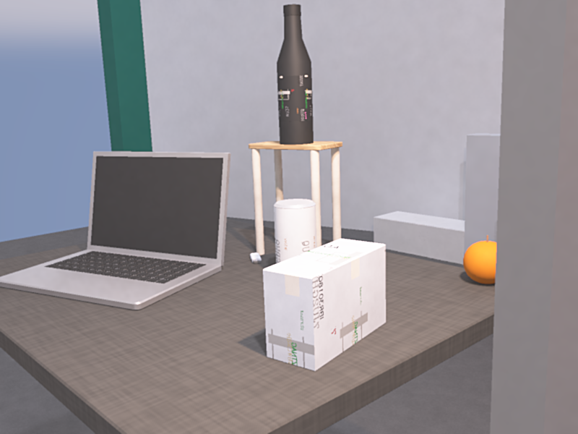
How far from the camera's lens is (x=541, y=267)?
0.195 meters

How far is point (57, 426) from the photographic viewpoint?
199.5cm

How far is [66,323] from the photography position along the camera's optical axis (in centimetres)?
77.6

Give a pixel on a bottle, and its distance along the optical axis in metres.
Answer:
(294,82), 0.979 metres

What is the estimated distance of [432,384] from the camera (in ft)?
7.175

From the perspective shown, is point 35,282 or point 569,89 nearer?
point 569,89

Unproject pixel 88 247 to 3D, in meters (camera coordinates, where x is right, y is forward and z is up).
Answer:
(-0.387, 1.127, -0.058)

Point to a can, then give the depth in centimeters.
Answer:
(294, 228), 89.6 centimeters

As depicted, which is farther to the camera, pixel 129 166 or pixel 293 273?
pixel 129 166

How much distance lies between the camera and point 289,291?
61.4 cm

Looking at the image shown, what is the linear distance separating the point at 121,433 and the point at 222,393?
0.341 feet

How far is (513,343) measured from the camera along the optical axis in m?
0.207

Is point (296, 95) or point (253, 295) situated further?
point (296, 95)

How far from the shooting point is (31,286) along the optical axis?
2.983ft

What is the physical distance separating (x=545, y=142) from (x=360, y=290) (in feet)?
1.646

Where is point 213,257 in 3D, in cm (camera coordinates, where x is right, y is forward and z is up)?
(-12.8, 99.3, -6.9)

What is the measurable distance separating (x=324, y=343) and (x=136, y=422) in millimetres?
205

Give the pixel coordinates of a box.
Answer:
(324, 301)

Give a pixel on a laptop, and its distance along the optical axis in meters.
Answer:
(142, 231), 1.066 meters

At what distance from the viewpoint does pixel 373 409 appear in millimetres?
2030

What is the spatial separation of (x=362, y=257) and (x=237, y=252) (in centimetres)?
47.1
